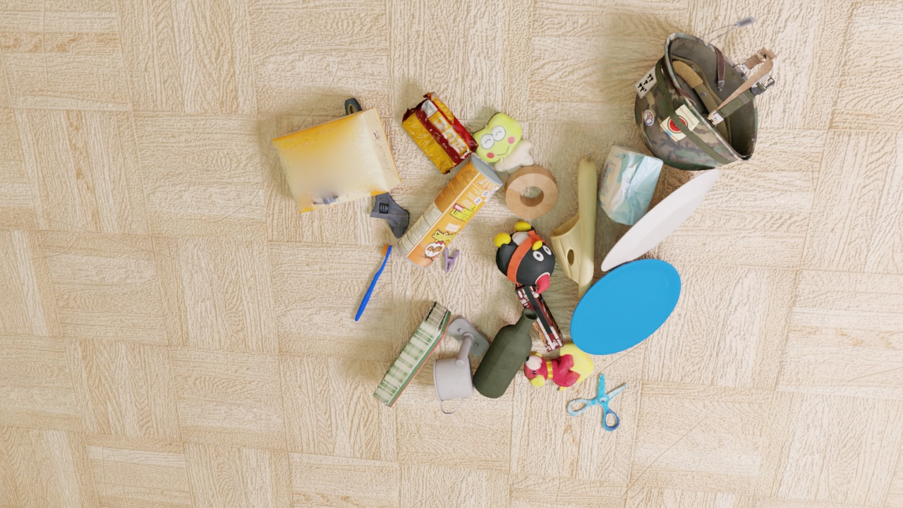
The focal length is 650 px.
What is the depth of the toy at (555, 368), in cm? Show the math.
Edge pixels: (526, 377), (591, 358)
Real size across the view ≈ 13.2 cm
Size in the image = √((591 - 526)² + (377 - 358)²) = 68 px
Depth = focal length × real size / size in the image = 650 × 13.2 / 68 = 126.2 cm
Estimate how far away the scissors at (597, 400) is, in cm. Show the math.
Edge pixels: (567, 403), (619, 424)
Real size across the view ≈ 11.2 cm
Size in the image = √((619 - 567)² + (424 - 403)²) = 56 px
Depth = focal length × real size / size in the image = 650 × 11.2 / 56 = 130.0 cm
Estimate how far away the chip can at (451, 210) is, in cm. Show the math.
Edge pixels: (490, 166), (409, 260)
Real size across the view ≈ 22.6 cm
Size in the image = √((490 - 409)² + (260 - 166)²) = 124 px
Depth = focal length × real size / size in the image = 650 × 22.6 / 124 = 118.5 cm
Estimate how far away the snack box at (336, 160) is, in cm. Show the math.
Edge pixels: (286, 179), (389, 146)
Real size across the view ≈ 19.4 cm
Size in the image = √((389 - 286)² + (179 - 146)²) = 108 px
Depth = focal length × real size / size in the image = 650 × 19.4 / 108 = 116.8 cm
